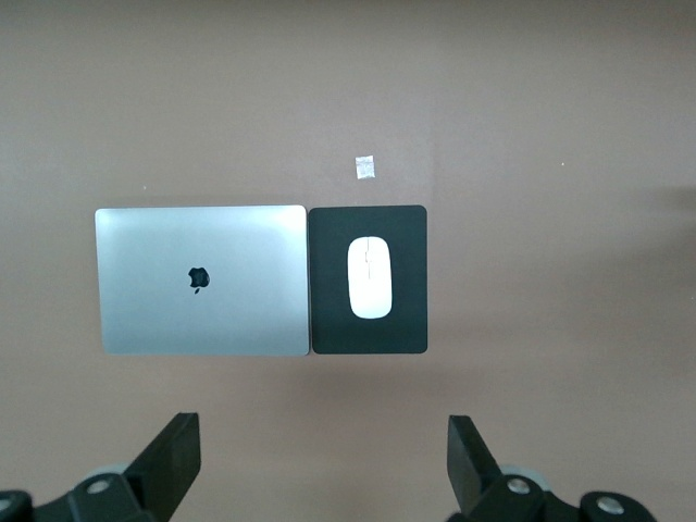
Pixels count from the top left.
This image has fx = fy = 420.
Prompt: What's the span of the white mouse along its longest direction? No need to be exact. Write numbers in words.
Response: One hundred twelve millimetres

Prompt: From this vantage point, how far off is the white mouse? No need to be exact. Write numbers in words.
Response: Five hundred eighty-three millimetres

Prompt: Find the true width of the white mouse. No need to be exact. Write numbers in words.
Response: Fifty-nine millimetres

